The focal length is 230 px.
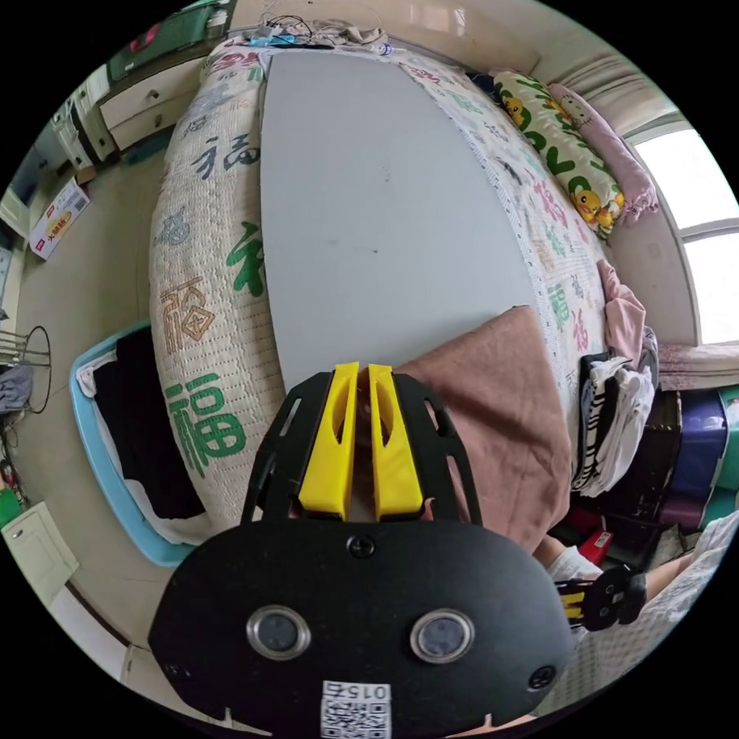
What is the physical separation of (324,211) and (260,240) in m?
0.086

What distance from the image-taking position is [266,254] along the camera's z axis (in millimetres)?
217

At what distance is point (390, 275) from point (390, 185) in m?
0.159

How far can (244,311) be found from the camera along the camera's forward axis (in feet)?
0.732

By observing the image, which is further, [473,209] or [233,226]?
[473,209]

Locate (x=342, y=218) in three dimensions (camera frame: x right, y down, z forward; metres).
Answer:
(-0.033, -0.189, 0.247)

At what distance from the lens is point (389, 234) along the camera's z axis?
0.266 metres

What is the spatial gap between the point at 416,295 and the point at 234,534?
28.2 cm

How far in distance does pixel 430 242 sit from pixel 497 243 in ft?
0.537

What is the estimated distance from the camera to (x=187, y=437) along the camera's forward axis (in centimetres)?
20.1

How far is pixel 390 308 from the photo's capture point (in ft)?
0.851

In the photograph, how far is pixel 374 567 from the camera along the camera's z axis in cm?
4.0

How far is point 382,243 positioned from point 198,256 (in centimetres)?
22.8

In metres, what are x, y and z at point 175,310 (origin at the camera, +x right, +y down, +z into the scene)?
(-0.227, -0.071, 0.203)

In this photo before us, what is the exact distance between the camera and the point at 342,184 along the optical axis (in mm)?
250

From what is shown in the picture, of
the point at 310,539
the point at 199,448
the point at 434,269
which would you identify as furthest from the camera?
the point at 434,269

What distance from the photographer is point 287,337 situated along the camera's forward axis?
22.0 centimetres

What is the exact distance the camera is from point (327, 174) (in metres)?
0.245

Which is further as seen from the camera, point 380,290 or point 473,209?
point 473,209

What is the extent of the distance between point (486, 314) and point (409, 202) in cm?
20.2

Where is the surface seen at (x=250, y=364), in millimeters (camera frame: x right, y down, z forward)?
(-126, -6, 222)

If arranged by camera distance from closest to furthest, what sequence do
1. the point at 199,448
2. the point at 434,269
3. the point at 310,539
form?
1. the point at 310,539
2. the point at 199,448
3. the point at 434,269
